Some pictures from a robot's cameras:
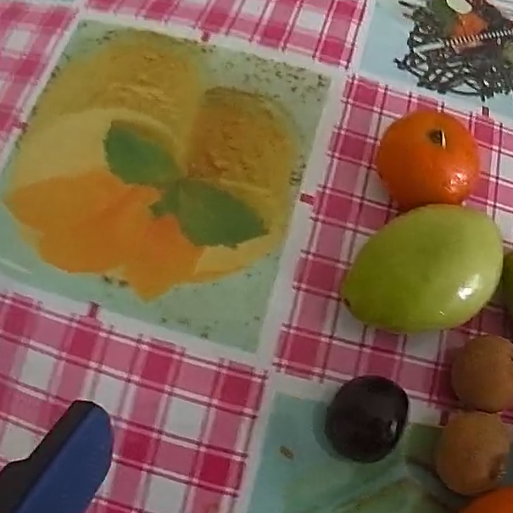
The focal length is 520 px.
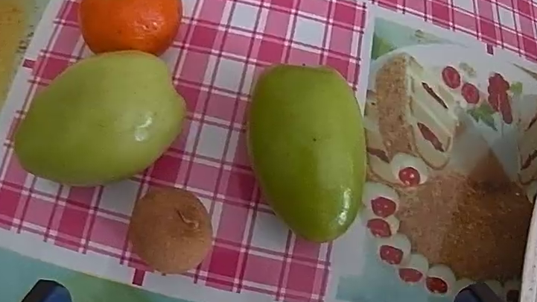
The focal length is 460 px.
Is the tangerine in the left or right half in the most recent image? Left
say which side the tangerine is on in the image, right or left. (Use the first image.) Right
